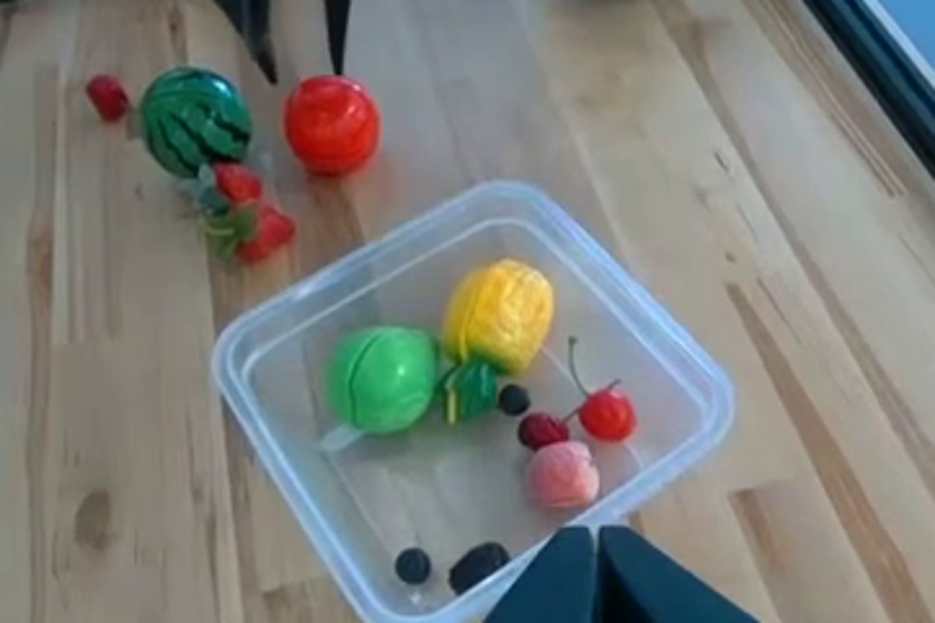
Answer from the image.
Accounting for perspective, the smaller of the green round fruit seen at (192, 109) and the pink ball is the pink ball.
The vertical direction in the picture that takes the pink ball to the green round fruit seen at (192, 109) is up.
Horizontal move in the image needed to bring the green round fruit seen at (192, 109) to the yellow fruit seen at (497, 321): right.
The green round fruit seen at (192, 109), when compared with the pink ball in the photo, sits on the left.
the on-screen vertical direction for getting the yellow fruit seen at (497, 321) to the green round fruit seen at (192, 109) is up
